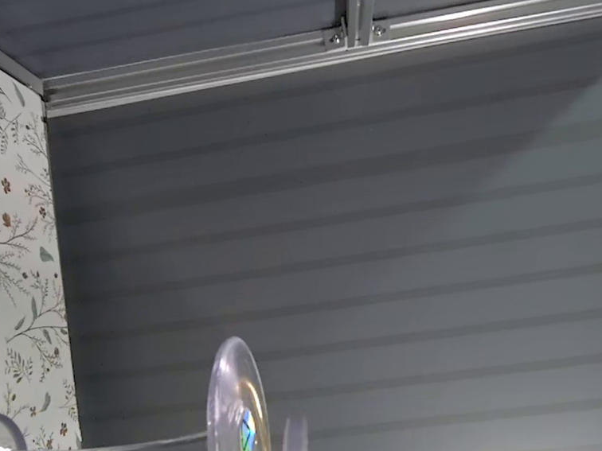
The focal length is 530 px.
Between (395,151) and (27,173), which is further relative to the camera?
(395,151)

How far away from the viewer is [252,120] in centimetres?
81.0

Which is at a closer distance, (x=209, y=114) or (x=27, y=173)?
(x=27, y=173)

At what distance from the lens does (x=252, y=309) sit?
2.534ft

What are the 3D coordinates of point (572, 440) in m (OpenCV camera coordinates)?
(0.372, 0.278, 0.713)

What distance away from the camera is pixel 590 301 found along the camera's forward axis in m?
0.735

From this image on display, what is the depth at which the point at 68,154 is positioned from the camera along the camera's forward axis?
2.722ft

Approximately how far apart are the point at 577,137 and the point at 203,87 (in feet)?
1.746

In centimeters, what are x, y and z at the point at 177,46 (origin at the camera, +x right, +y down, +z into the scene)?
(-17.1, -22.5, 77.2)

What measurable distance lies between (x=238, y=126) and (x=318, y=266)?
22.6 centimetres

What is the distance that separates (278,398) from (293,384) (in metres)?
0.029

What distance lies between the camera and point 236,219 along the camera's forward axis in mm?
792

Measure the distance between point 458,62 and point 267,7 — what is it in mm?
279

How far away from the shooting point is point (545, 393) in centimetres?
72.4

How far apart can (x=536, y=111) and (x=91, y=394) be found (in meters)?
0.748

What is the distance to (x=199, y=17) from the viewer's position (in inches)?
28.21

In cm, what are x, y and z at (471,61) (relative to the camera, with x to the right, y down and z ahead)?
(23.8, -20.9, 79.3)

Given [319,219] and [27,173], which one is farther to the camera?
[319,219]

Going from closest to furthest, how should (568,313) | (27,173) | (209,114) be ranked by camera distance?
(27,173)
(568,313)
(209,114)

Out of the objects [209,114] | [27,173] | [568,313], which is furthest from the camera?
[209,114]

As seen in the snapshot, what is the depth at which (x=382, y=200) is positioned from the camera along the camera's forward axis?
777 mm

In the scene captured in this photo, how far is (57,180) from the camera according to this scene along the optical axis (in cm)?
82.6

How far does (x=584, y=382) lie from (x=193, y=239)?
581 mm
